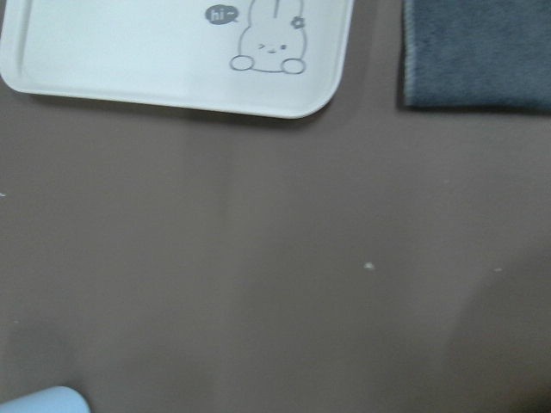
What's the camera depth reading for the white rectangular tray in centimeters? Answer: ~30.6cm
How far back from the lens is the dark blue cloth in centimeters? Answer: ~26.8cm
